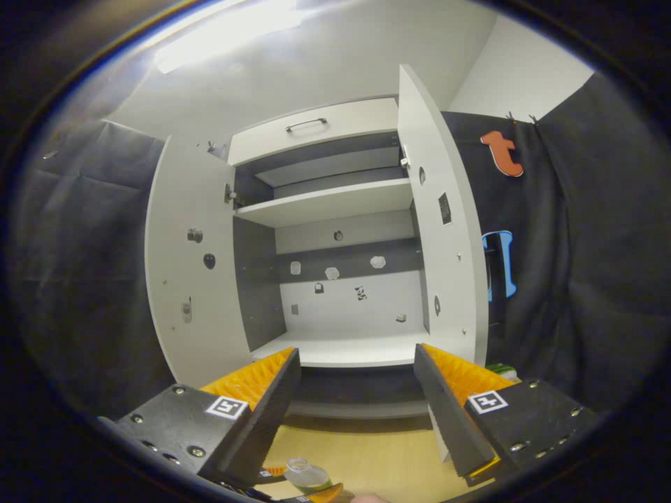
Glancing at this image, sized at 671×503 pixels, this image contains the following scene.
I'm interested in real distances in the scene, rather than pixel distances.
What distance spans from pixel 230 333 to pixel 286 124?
0.650 meters

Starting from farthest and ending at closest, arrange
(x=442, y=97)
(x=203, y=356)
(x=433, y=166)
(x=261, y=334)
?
1. (x=442, y=97)
2. (x=261, y=334)
3. (x=203, y=356)
4. (x=433, y=166)

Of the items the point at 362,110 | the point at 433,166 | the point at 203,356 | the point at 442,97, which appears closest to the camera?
the point at 433,166

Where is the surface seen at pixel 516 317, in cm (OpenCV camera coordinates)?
(77.3, 32.1, 69.0)

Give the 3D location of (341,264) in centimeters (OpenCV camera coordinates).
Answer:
(2.0, 5.1, 77.5)

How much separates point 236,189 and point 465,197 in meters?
0.568

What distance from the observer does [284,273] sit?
815mm

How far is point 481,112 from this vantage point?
3.878ft

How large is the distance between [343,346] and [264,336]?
25.0 centimetres

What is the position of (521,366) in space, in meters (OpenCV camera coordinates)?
(0.889, 0.637, 0.666)

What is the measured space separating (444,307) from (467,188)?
216mm

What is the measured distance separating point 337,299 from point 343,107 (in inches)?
27.76

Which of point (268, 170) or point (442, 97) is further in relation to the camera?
point (442, 97)

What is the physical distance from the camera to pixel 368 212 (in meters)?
0.706

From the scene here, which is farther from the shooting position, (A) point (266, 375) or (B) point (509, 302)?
(B) point (509, 302)

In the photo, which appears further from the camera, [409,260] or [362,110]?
[409,260]

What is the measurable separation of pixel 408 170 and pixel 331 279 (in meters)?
0.487

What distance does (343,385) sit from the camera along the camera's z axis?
654 mm

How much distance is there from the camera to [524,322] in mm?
678

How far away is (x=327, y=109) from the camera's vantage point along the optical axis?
520 mm

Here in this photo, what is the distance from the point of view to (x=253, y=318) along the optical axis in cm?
59.7

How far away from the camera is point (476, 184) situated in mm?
739

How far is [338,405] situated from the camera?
583 mm
